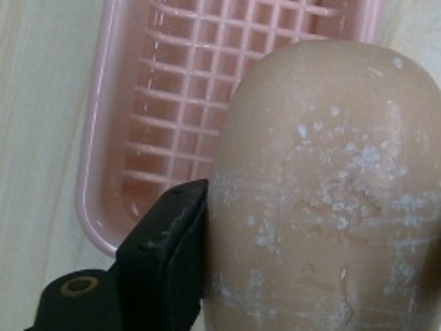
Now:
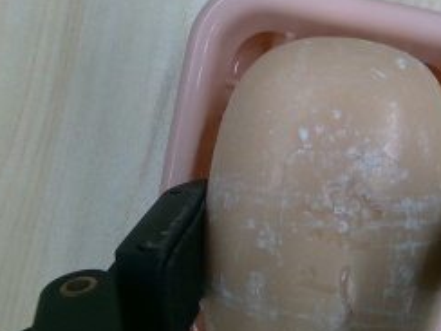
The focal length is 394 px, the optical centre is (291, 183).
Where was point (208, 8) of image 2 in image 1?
out of view
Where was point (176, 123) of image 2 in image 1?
[110, 4]
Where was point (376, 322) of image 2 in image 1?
moved
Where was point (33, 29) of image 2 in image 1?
out of view
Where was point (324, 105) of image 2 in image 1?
moved
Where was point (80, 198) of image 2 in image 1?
[36, 95]
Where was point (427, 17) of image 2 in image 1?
out of view
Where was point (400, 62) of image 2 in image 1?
moved
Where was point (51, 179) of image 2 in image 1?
[10, 79]
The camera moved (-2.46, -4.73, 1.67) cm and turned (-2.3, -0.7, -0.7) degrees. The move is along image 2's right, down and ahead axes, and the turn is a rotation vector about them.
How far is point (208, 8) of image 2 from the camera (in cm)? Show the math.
Match in image 1: out of view, so can't triangulate
Depth ≈ 10.5 cm
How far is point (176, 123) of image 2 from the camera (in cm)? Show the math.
Match in image 1: (110, 4)
Lens distortion: small
Without the rotation = (110, 4) rotated by (2.3, 0.7, 0.7) degrees = (115, -17)
Shift in y = -17 − 123 = -140 px
Pixels from centre = -17 − 183 = -200 px
Depth = (focal length × move down − pixels from centre × move ahead) ÷ shift = (394 × (-4.73) − (-200) × 1.67) ÷ (-140) = (-1863.62 − (-334)) ÷ (-140) = -1529.62 ÷ (-140) = 10.9 cm
